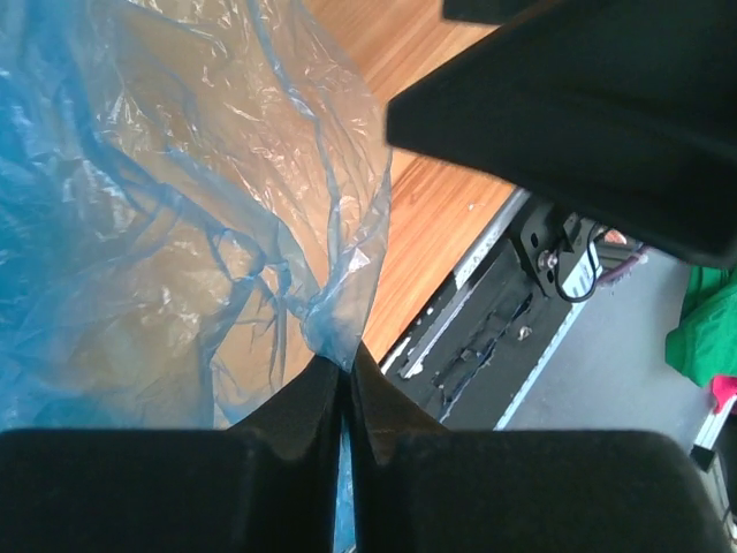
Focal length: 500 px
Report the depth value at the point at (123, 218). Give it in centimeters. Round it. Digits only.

18

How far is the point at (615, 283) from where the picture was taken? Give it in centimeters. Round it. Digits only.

43

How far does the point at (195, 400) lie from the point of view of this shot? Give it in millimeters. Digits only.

207

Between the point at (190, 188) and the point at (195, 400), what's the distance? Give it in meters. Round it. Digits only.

0.09

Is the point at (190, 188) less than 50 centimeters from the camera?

yes

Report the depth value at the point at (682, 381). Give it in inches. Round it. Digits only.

22

